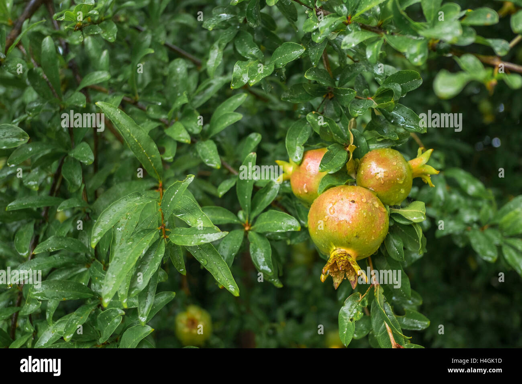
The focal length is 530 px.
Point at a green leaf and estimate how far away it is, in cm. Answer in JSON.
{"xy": [135, 139], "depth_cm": 32.1}
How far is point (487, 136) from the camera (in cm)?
69.7
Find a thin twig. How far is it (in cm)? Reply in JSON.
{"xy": [35, 242], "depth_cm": 39.1}
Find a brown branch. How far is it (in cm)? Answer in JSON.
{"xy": [176, 49], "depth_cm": 50.0}
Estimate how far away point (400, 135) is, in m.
0.33
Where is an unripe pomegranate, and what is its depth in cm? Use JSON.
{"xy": [346, 229], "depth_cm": 29.6}
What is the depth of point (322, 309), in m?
0.70
